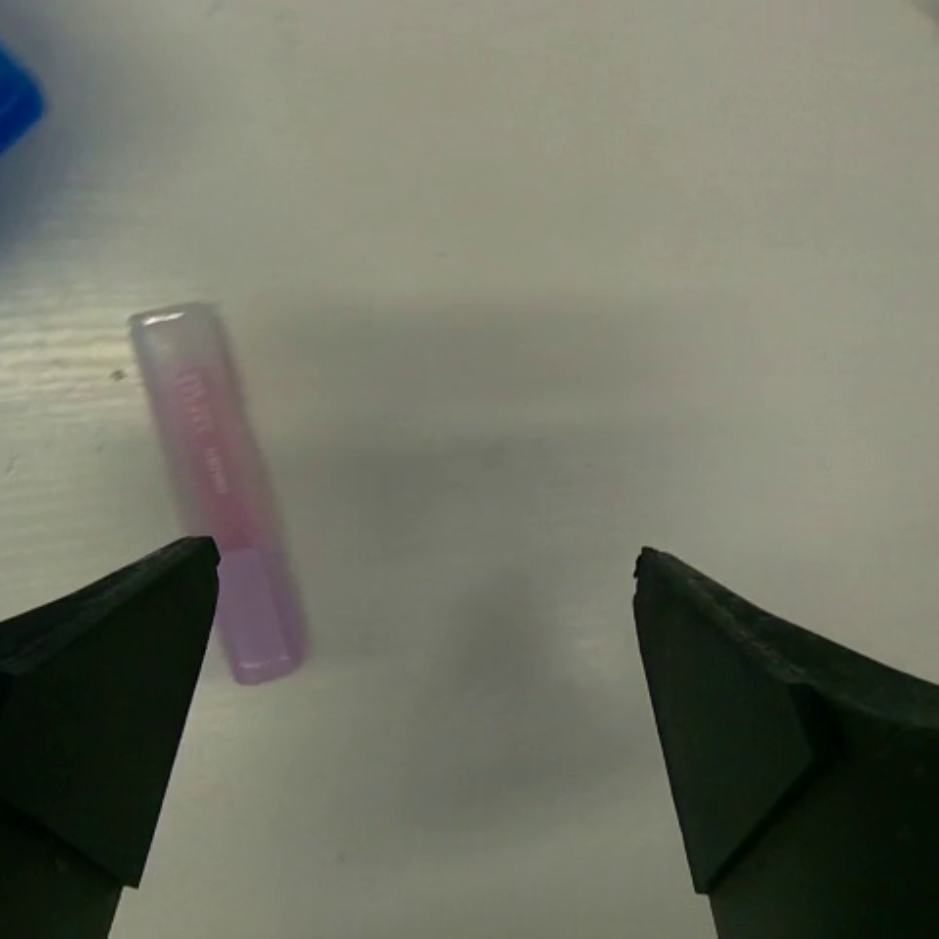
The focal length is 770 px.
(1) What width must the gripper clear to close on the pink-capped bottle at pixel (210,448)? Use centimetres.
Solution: 2.8 centimetres
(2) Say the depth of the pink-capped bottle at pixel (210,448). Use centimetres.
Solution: 23.2 centimetres
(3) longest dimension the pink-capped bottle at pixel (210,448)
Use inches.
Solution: 4.7 inches
